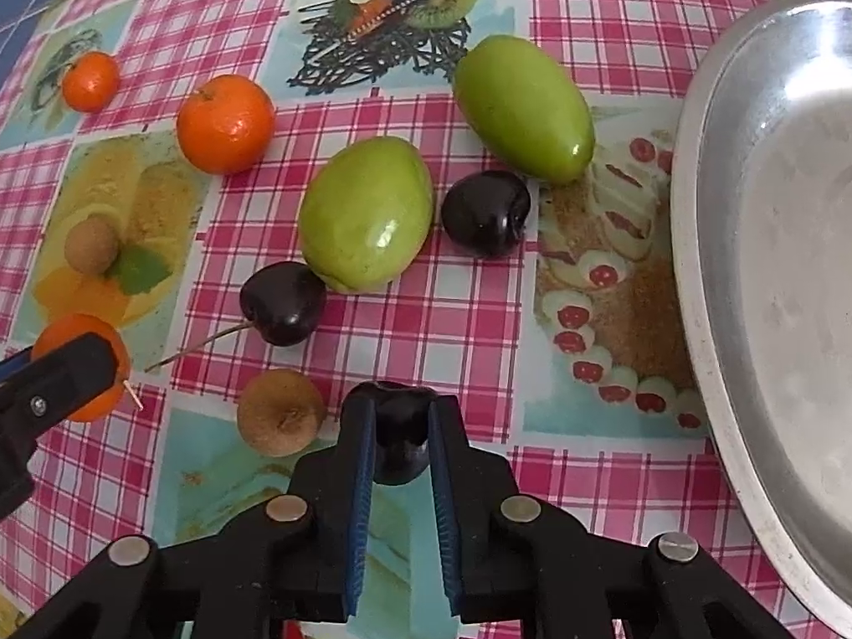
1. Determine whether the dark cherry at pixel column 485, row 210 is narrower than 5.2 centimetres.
yes
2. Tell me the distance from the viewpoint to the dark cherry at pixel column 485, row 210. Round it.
15 centimetres
